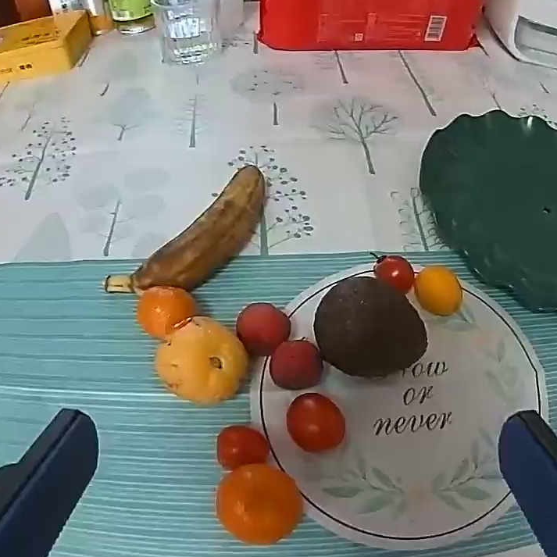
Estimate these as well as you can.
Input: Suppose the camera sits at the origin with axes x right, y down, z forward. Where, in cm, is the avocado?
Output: [4.3, 2.8, 27.8]
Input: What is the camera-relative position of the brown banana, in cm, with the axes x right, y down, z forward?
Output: [-4.7, -4.0, 34.6]
